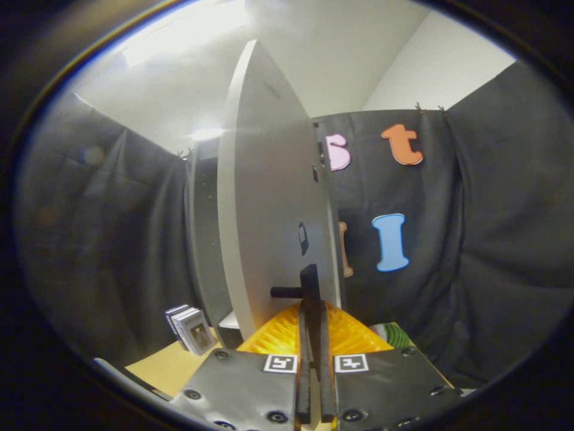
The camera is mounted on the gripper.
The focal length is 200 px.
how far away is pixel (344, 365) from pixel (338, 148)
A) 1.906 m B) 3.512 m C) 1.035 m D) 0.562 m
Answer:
C)
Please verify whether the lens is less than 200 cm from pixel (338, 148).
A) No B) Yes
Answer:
B)
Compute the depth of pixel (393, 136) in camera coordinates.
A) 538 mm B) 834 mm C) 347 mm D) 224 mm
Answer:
B)
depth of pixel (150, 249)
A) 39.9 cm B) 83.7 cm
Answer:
B)
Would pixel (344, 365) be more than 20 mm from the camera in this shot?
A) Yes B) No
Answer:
A)
